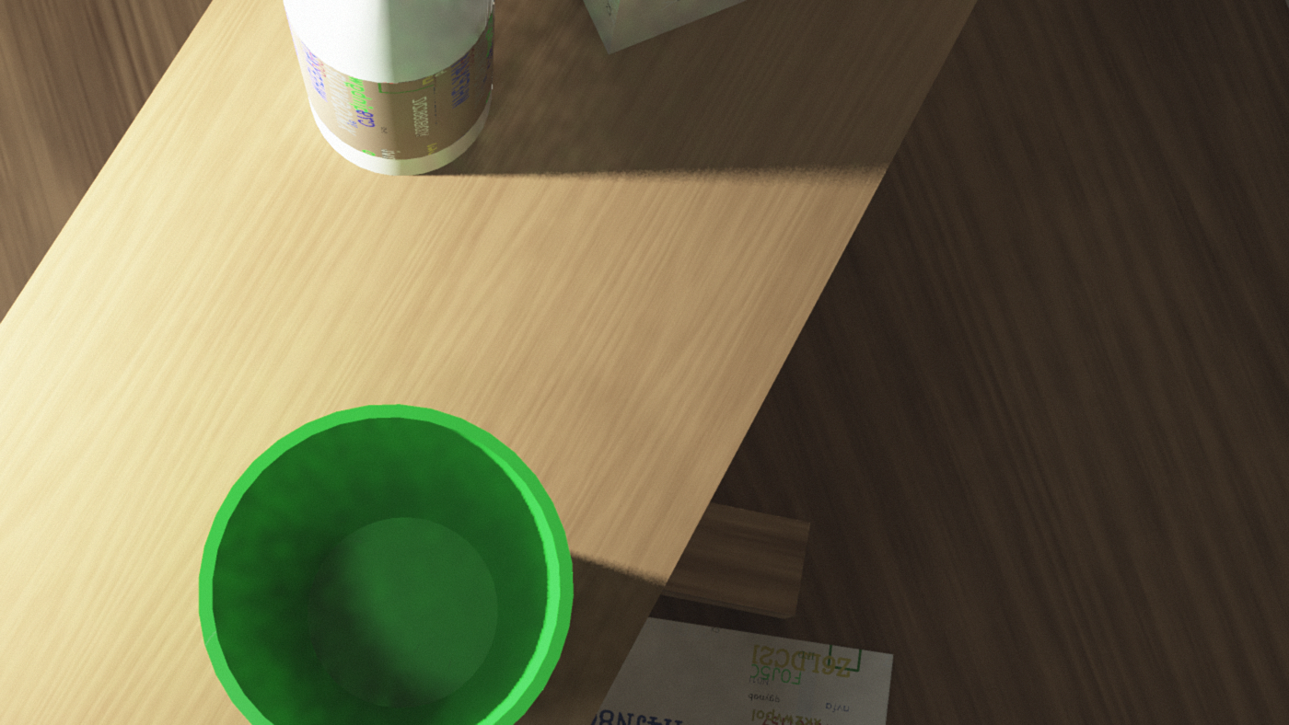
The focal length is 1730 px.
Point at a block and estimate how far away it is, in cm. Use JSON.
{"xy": [742, 561], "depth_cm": 90.9}
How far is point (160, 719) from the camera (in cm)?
45.9
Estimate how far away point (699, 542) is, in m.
0.909
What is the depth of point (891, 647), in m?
0.940
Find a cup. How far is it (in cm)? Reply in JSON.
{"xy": [386, 576], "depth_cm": 46.9}
